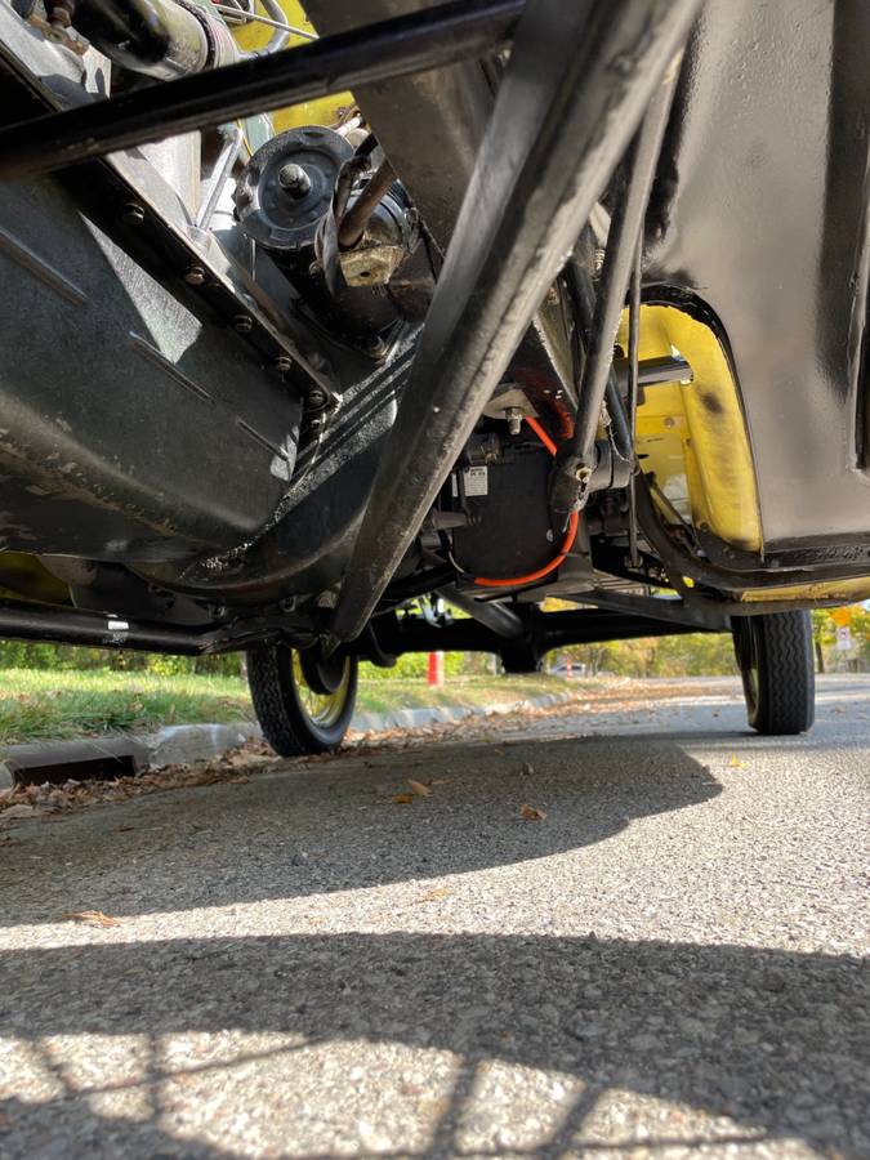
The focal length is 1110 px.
[request] How far from the camera would you say the tire located at x=777, y=670 is, in meters? A rough figure will do. Use a full sentence.
[reply] From where the picture was taken, the tire located at x=777, y=670 is about 2.9 m away.
